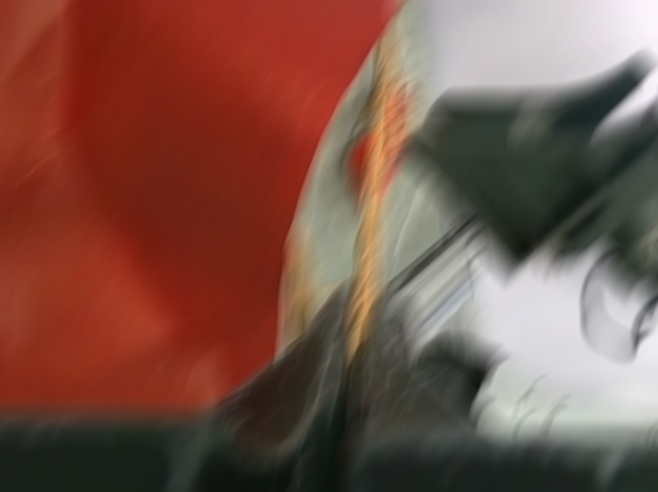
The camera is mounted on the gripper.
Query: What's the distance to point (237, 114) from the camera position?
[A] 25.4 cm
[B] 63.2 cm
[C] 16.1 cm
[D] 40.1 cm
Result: C
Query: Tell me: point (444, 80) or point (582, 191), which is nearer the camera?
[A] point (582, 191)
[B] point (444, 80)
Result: A
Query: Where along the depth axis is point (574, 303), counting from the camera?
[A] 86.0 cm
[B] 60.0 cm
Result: A
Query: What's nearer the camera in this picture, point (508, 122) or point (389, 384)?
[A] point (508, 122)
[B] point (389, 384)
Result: B
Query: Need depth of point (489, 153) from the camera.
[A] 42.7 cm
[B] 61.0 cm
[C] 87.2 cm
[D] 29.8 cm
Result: D
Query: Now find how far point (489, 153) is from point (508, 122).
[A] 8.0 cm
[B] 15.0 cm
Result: A
